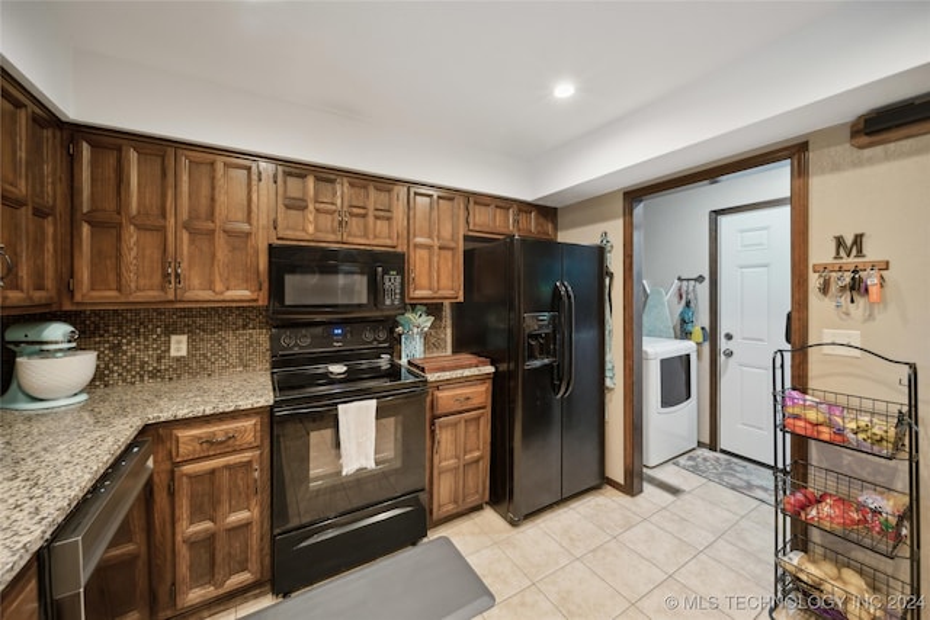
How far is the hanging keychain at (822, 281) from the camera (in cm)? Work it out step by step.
Edge pixels: (824, 269), (823, 296)
Actual size ≈ 13.0 cm
Apparent size = √((824 - 823)² + (296 - 269)²) = 27 px
Focal length ≈ 360 px
Distance from the camera = focal length · actual size / apparent size = 360 · 13.0 / 27 = 173.3 cm
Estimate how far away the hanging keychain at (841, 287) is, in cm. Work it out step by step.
Edge pixels: (842, 271), (839, 308)
Actual size ≈ 17.0 cm
Apparent size = √((842 - 839)² + (308 - 271)²) = 37 px
Distance from the camera = focal length · actual size / apparent size = 360 · 17.0 / 37 = 165.4 cm
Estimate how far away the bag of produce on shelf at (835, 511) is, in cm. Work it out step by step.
Edge pixels: (807, 507), (865, 526)
Actual size ≈ 26.3 cm
Apparent size = √((865 - 807)² + (526 - 507)²) = 61 px
Distance from the camera = focal length · actual size / apparent size = 360 · 26.3 / 61 = 155.2 cm
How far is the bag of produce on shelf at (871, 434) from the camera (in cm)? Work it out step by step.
Edge pixels: (844, 432), (906, 432)
Actual size ≈ 25.4 cm
Apparent size = 906 - 844 = 62 px
Distance from the camera = focal length · actual size / apparent size = 360 · 25.4 / 62 = 147.5 cm
